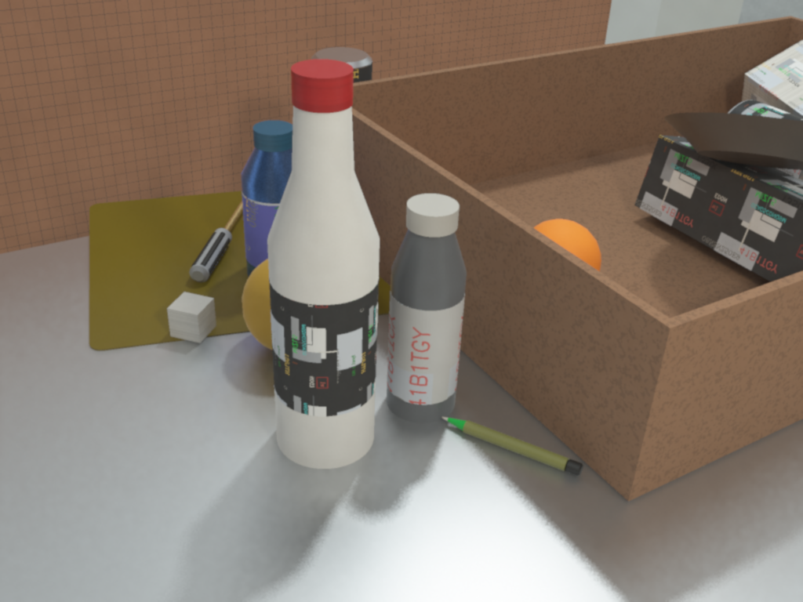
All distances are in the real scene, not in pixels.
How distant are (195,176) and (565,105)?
0.495 metres

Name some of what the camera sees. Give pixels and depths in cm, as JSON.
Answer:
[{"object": "bottle", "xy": [426, 312], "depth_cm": 51.8}, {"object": "pen", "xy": [518, 446], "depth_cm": 53.7}]

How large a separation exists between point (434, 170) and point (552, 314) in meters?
0.140

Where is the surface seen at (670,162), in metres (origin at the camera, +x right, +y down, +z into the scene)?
(0.233, -0.120, 0.769)

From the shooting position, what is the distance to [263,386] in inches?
23.19

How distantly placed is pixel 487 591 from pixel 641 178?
55.3 centimetres

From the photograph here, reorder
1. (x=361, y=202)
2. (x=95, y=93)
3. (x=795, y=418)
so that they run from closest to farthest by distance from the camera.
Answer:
(x=361, y=202), (x=795, y=418), (x=95, y=93)

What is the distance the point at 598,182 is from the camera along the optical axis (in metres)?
0.880

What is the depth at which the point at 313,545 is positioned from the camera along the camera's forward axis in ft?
1.554

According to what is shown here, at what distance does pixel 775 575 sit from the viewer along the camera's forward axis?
0.469 metres

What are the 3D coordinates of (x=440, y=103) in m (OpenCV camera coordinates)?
(0.035, -0.177, 0.797)

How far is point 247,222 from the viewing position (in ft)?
2.212

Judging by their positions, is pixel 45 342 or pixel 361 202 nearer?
pixel 361 202

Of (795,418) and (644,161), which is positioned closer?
(795,418)

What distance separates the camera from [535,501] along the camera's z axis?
50.8 cm

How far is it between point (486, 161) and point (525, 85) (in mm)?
80

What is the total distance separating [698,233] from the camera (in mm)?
749

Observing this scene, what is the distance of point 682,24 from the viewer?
2.689m
